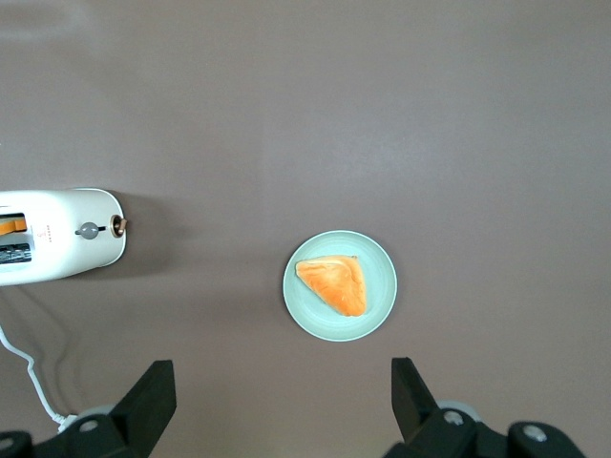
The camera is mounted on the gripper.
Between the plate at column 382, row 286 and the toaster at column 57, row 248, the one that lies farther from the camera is the plate.
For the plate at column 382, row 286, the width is 20.0 centimeters.
